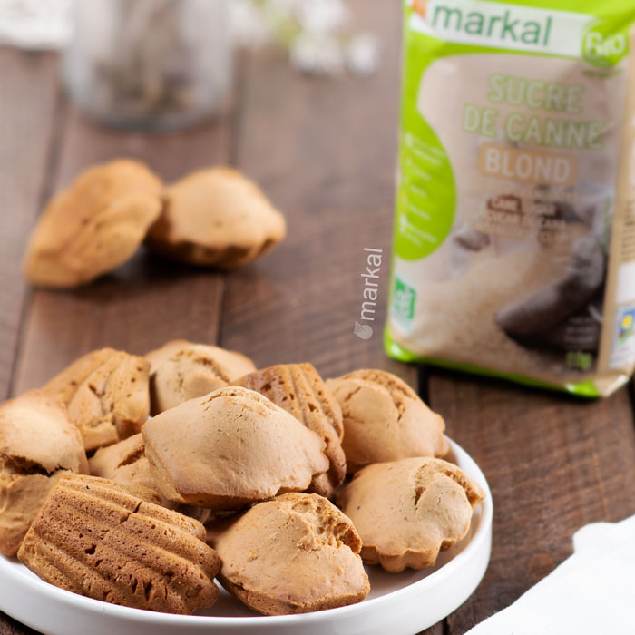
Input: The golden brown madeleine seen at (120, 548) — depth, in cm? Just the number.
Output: 54.9
